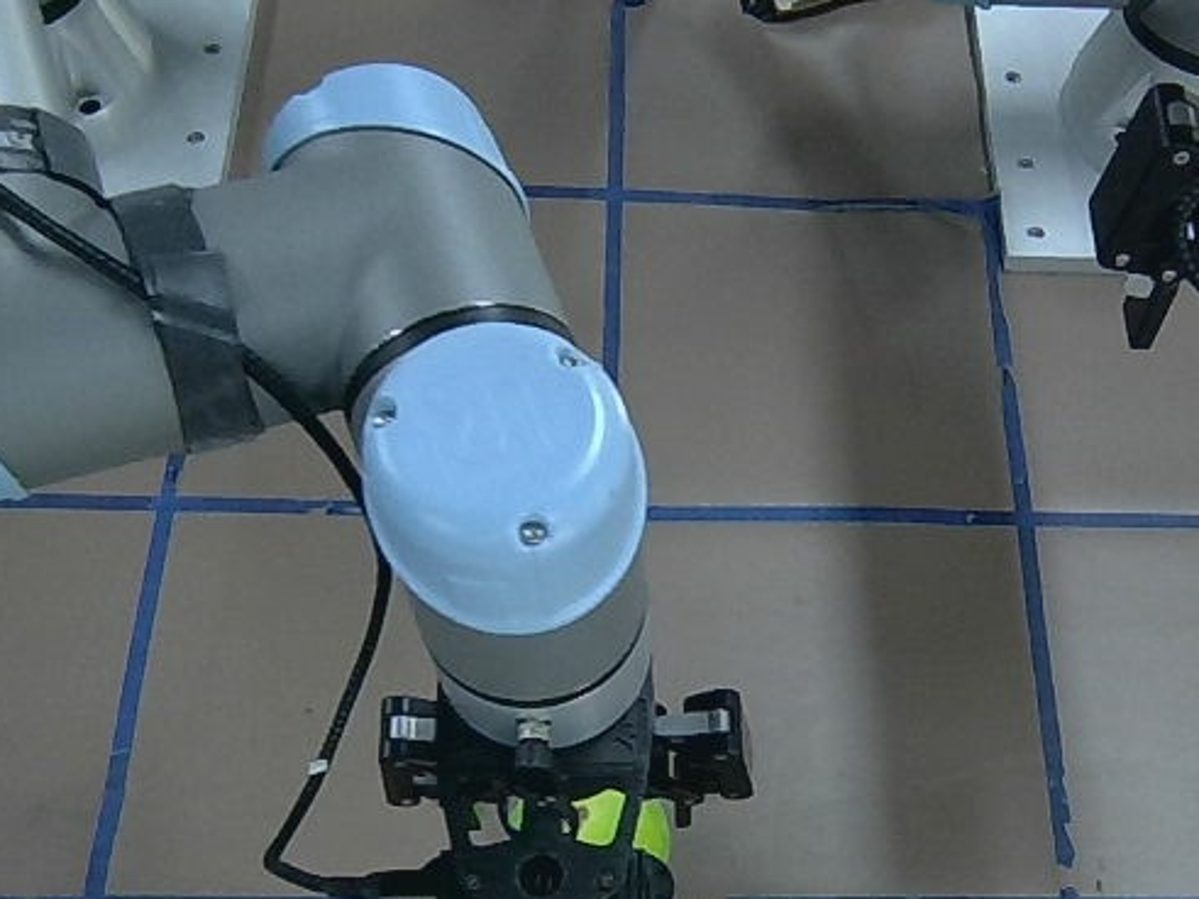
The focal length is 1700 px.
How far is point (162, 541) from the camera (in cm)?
94.8
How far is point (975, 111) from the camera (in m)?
1.14
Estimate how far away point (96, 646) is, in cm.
91.2
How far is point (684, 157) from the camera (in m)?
1.11
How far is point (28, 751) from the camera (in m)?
0.88
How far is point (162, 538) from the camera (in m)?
0.95
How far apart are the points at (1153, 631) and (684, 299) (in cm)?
35.0
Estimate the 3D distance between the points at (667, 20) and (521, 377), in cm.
78.7
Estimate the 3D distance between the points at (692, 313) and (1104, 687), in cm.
34.2
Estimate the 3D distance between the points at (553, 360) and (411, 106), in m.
0.12
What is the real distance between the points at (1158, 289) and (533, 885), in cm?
29.7
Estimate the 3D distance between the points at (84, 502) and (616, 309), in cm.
32.9
